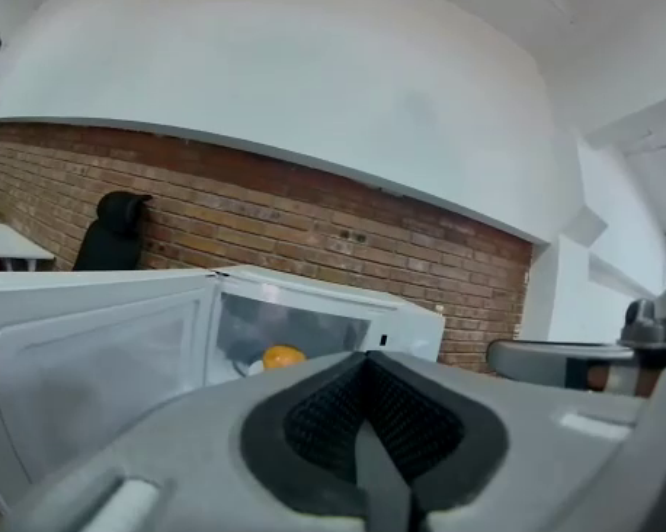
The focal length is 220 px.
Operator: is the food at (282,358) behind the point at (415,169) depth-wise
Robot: no
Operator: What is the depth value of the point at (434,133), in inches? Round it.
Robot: The estimated depth of the point at (434,133) from the camera is 31in.
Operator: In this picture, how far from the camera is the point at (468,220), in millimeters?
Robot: In this image, the depth of the point at (468,220) is roughly 959mm.
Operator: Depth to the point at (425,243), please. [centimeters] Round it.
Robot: Seen from the camera, the point at (425,243) lies at a depth of 94cm.
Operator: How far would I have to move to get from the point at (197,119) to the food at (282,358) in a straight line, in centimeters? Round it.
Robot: From the point at (197,119) to the food at (282,358) it is 91cm.
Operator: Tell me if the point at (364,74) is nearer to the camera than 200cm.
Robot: yes
